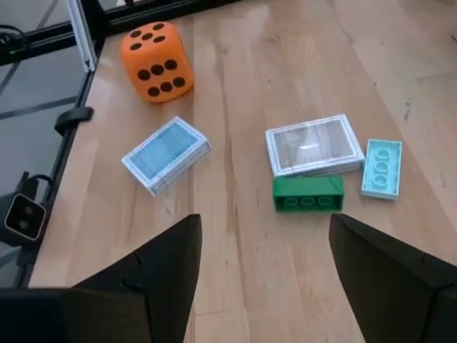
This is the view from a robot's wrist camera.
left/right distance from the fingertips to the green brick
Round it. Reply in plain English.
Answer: 6 centimetres to the right or so.
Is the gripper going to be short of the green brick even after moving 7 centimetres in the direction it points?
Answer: Yep.
